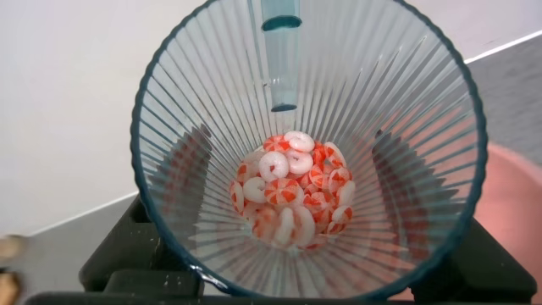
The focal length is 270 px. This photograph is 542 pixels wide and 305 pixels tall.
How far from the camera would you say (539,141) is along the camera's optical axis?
23.1cm

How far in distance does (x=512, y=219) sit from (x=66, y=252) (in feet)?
2.608

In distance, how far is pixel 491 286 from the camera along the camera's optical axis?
0.062m

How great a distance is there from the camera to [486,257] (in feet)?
0.222

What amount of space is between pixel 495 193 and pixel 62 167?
24.37 inches

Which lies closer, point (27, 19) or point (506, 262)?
point (506, 262)

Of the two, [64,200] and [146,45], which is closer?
[146,45]

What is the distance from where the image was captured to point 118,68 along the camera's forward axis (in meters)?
0.317

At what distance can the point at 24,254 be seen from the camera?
0.764 meters

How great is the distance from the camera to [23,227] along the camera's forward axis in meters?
0.750

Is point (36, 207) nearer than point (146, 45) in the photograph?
No

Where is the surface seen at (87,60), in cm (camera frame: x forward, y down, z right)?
(30.9, -10.4, -20.3)

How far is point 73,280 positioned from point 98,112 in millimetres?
405

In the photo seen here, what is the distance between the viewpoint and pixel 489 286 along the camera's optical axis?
62 millimetres

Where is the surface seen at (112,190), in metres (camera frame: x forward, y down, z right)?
(0.561, 0.080, -0.317)

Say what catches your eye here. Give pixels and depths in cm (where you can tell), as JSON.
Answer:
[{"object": "cup", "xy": [212, 85]}, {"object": "solid", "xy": [292, 195]}, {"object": "pink bowl", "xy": [518, 195], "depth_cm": 18.2}]

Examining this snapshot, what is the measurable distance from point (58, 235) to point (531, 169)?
89.8 cm

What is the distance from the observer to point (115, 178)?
0.521 m
